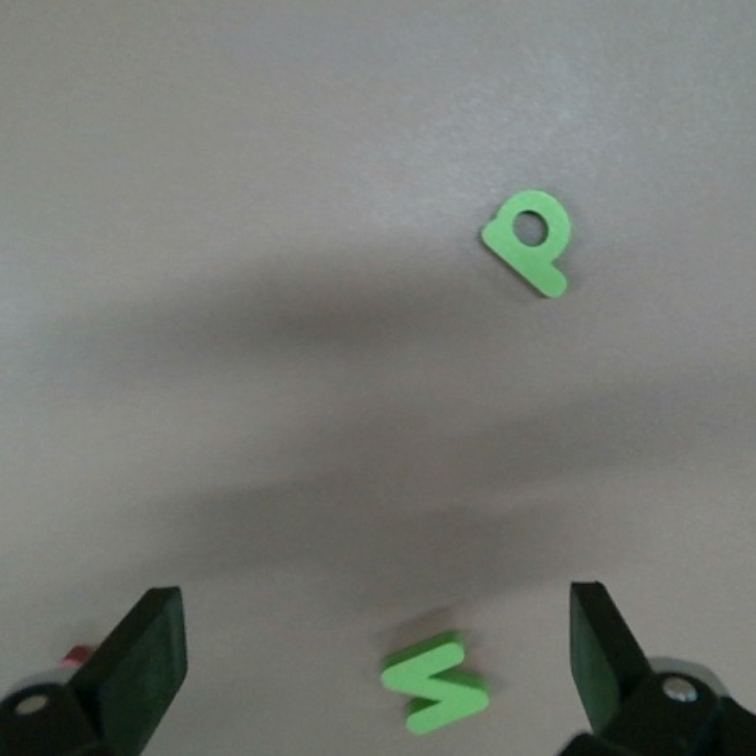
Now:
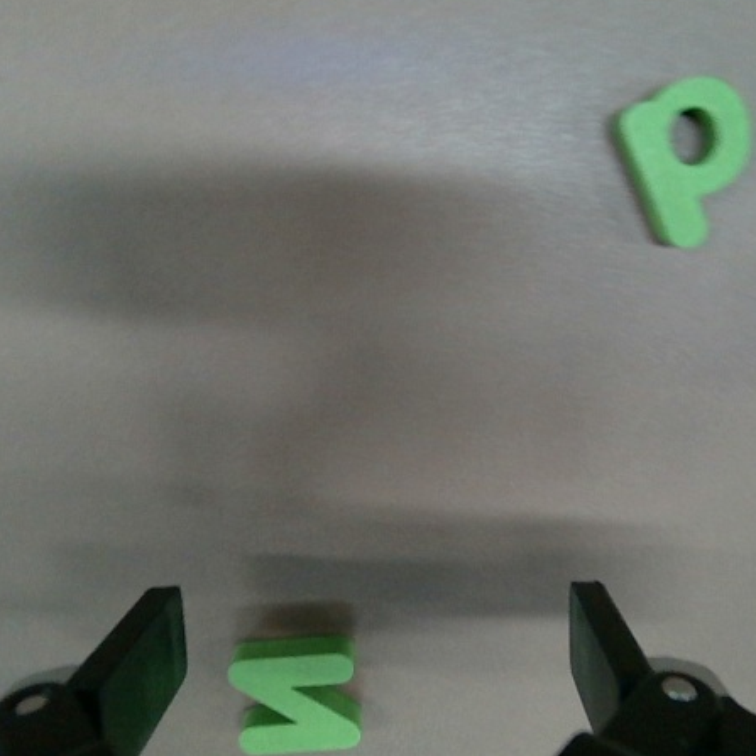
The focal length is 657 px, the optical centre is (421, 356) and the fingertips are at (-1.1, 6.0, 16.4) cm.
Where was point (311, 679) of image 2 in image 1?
[437, 667]
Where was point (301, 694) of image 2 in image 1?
[436, 680]
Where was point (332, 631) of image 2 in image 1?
[443, 629]
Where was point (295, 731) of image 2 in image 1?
[442, 708]
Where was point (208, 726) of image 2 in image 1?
[385, 724]
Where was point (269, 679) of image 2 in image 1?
[410, 675]
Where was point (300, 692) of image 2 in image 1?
[434, 679]
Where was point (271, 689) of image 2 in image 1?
[414, 682]
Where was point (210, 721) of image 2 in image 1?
[385, 720]
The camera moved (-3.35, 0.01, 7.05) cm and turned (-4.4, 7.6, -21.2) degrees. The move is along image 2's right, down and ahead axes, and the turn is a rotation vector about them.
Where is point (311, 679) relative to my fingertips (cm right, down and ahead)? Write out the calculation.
Match in image 1: (437, 667)
Lens distortion: small
Corrected for the turn = (437, 667) rotated by (4.4, -7.6, 21.2) degrees = (249, 582)
Shift in y = 582 - 679 = -97 px
Pixels from centre = 582 - 356 = 226 px
Depth = (focal length * move down - pixels from centre * move ahead) / shift = (657 * 0.01 - 226 * 7.05) / (-97) = (6.57 - 1593.3) / (-97) = -1586.73 / (-97) = 16.4 cm
Right of the camera = (x - centre x) * depth / focal length = (311 - 421) * 16.4 / 657 = -2.7 cm
Down from the camera = (y - centre y) * depth / focal length = (679 - 356) * 16.4 / 657 = 8.1 cm
From the fingertips = (right, down, depth) - fingertips = (-2.7, 8.1, 16.4) - (-1.1, 6.0, 16.4) = (-1.6, 2.1, 0.0) cm
Would closing now pinch that exact spot? no
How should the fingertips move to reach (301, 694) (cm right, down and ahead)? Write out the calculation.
Match in image 1: (436, 680)
Lens distortion: small
Corrected for the turn = (436, 680) rotated by (4.4, -7.6, 21.2) degrees = (244, 594)
Shift in y = 594 - 694 = -100 px
Pixels from centre = 594 - 356 = 238 px
Depth = (focal length * move down - pixels from centre * move ahead) / shift = (657 * 0.01 - 238 * 7.05) / (-100) = (6.57 - 1677.9) / (-100) = -1671.33 / (-100) = 16.7 cm
Right of the camera = (x - centre x) * depth / focal length = (301 - 421) * 16.7 / 657 = -3.1 cm
Down from the camera = (y - centre y) * depth / focal length = (694 - 356) * 16.7 / 657 = 8.6 cm
From the fingertips = (right, down, depth) - fingertips = (-3.1, 8.6, 16.7) - (-1.1, 6.0, 16.4) = (-2.0, 2.6, 0.3) cm
Would closing now pinch that exact spot? no
